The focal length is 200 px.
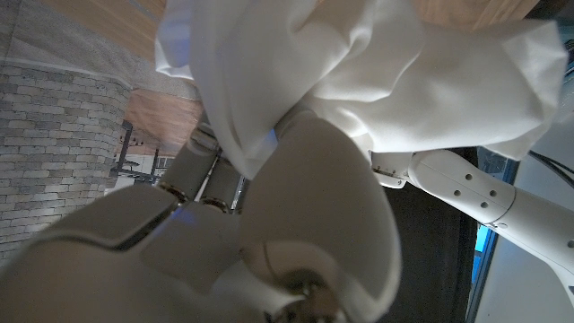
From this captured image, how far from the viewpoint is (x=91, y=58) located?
48.8cm

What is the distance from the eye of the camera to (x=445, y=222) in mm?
1541

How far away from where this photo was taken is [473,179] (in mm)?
264

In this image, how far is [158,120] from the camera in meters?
0.673

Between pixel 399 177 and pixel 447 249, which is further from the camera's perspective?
pixel 447 249

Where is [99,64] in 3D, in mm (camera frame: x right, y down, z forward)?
(-466, -239, 503)

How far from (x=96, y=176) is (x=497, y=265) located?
236.0 centimetres

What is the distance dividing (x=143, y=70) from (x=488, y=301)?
92.51 inches

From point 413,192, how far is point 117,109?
6.244 ft

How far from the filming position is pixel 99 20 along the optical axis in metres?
0.394

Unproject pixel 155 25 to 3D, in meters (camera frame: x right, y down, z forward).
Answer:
(-0.225, -0.230, 0.352)

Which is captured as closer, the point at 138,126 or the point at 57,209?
the point at 57,209

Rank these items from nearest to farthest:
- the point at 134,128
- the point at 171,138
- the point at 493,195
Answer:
the point at 493,195
the point at 134,128
the point at 171,138

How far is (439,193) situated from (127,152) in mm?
786

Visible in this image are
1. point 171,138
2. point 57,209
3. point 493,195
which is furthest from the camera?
point 171,138

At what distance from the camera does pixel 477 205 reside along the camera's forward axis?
0.270 m

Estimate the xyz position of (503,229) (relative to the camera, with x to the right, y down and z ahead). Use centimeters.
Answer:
(29.8, 7.9, 26.9)

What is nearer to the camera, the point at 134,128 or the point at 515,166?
the point at 134,128

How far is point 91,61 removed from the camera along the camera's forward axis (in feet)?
1.609

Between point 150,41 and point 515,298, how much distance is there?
7.369ft

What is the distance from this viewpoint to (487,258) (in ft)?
4.992

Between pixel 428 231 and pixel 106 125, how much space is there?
201.0cm

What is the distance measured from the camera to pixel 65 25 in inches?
17.10
